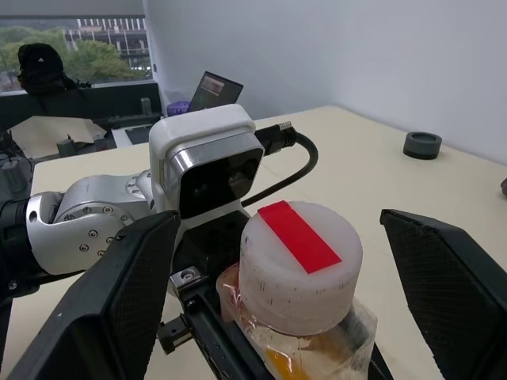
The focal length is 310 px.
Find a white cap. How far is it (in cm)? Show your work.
Pixel: (298, 302)
Endpoints: (240, 265), (359, 272)
Span in the image = √((359 - 240)² + (272 - 265)²) = 119 px
Physical span ≈ 3.5 cm
Depth = focal length · physical span / span in the image = 310 · 3.5 / 119 = 9.1 cm
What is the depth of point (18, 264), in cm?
20.4
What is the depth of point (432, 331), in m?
0.076
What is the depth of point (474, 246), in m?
0.070
